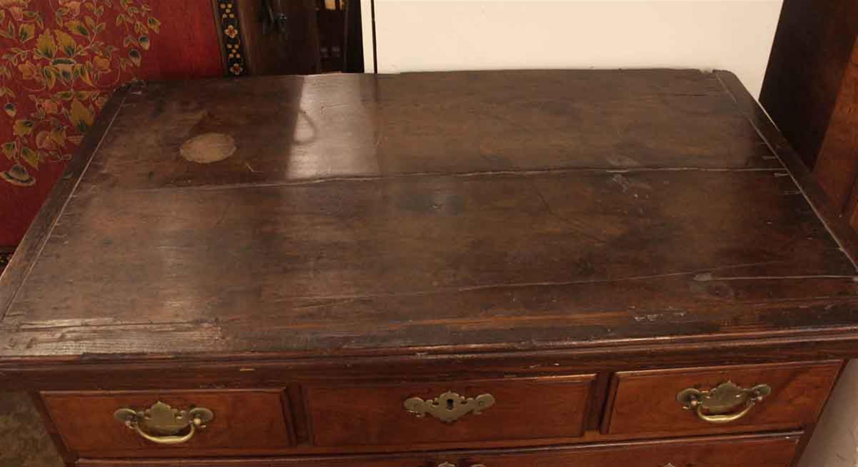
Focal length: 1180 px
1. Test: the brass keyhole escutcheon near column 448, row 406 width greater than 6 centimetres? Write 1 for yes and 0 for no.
1
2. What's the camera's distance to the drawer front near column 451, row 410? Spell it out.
One hundred twenty-eight centimetres.
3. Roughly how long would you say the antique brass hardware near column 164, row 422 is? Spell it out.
Ten centimetres.
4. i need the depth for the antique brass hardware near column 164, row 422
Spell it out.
One hundred twenty-eight centimetres.
